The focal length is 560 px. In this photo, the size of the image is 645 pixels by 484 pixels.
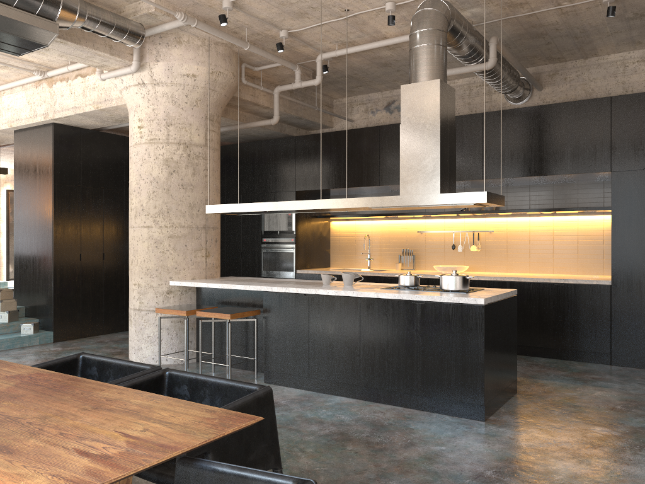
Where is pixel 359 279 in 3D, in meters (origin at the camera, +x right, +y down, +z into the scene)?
(0.53, 0.54, 8.03)

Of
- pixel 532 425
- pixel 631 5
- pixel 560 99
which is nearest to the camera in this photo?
pixel 532 425

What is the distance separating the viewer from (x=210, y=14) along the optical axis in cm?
593

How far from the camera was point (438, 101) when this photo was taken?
4795 mm

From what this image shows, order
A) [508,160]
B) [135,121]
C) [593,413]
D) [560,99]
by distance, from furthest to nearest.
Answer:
[560,99]
[508,160]
[135,121]
[593,413]

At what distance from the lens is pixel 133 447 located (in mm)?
1705

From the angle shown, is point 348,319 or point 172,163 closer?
point 348,319

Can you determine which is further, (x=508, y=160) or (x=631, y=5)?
(x=508, y=160)

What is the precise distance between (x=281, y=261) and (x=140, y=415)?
678cm

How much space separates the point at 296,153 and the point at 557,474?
246 inches

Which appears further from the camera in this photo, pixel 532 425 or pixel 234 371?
pixel 234 371

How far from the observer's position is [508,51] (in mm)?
6133

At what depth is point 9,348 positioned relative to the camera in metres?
7.15

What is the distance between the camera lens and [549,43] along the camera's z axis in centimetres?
680

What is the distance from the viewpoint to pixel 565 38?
6.63m

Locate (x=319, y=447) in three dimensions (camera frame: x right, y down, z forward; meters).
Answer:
(-0.02, 1.38, 3.76)

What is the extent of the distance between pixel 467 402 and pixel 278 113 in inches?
177

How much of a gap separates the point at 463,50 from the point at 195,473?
5088mm

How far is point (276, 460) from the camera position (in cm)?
252

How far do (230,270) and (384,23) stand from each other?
486 cm

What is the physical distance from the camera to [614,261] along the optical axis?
20.5 ft

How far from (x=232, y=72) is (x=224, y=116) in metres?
1.41

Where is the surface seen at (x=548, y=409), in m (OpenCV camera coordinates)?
(1.87, 1.38, 4.62)
